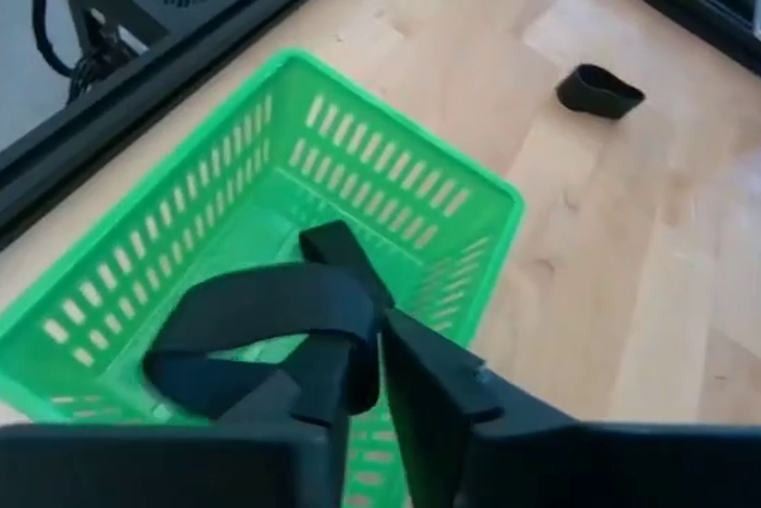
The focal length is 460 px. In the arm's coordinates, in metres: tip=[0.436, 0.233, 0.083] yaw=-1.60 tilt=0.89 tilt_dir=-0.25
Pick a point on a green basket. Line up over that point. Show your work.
Green basket: at (303, 155)
Going straight down, the gripper lands at: (298, 405)
Error right in the image ~ -0.005 m
Error up in the image ~ 0.106 m
Image right, in the arm's axes = (cos(yaw), sin(yaw)) = (cos(-1.60), sin(-1.60)) = (-0.029, -1.000)
Image up, in the arm's axes = (-sin(yaw), cos(yaw)) = (1.000, -0.029)
Move = error right * image right + error up * image up = -0.005 * (-0.029, -1.000) + 0.106 * (1.000, -0.029) = (0.106, 0.002) m
Goal = tip + move = (0.436, 0.233) + (0.106, 0.002) = (0.542, 0.235) m
Distance to move = sqrt(0.106**2 + 0.002**2) = 0.106 m
Lined up before the move (within 0.02 m)? 0.106 >= 0.02, so no
